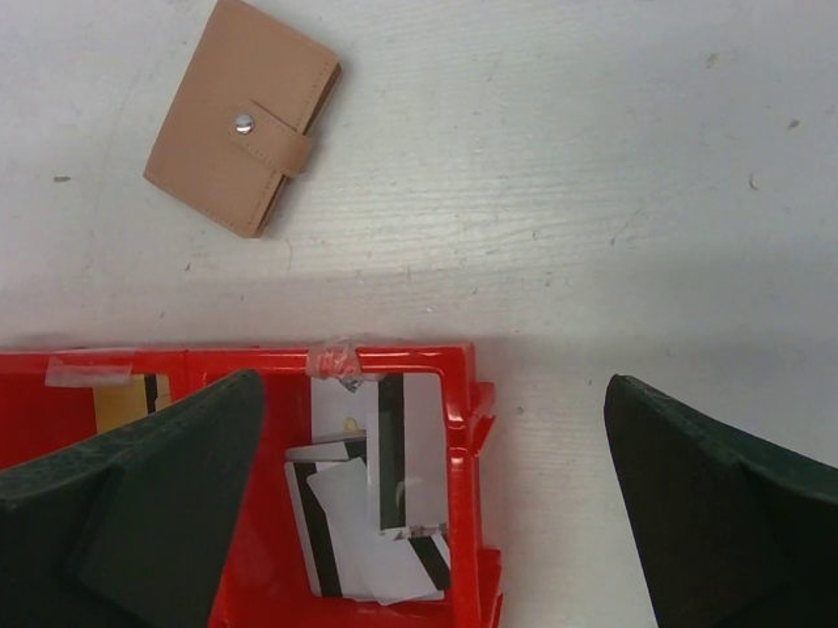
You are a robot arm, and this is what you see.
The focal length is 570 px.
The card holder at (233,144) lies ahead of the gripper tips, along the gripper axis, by 168 mm.
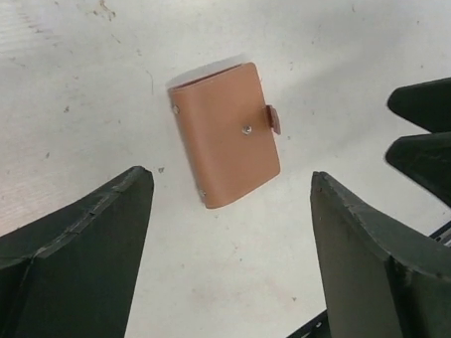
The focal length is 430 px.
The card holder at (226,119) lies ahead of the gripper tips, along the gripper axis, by 149 mm.
